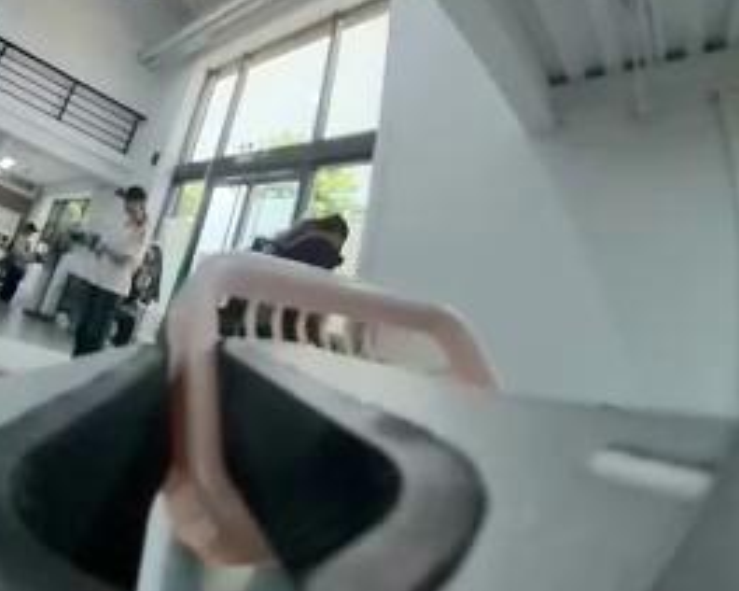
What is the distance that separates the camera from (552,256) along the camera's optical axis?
8.714 feet

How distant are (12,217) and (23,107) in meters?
2.400

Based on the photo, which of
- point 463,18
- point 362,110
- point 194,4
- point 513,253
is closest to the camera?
point 463,18

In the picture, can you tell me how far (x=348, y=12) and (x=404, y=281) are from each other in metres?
3.127

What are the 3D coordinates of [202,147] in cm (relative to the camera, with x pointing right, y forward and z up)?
(-213.3, 514.0, 192.1)

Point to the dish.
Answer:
[342, 301]

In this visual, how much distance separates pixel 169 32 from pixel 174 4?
58.3 cm

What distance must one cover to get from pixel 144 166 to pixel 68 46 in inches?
85.94

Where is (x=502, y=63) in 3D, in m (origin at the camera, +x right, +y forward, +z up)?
(0.737, 2.021, 1.069)

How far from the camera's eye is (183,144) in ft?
16.786

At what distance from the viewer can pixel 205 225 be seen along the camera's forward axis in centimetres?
469.6

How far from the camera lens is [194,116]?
5166 millimetres

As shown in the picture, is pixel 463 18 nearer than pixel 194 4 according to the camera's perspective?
Yes

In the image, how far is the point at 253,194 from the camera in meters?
4.445

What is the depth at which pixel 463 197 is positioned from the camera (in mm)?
2965

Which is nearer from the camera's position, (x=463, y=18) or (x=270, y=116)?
(x=463, y=18)

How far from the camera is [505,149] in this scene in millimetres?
2860

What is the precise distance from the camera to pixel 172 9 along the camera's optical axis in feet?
16.604
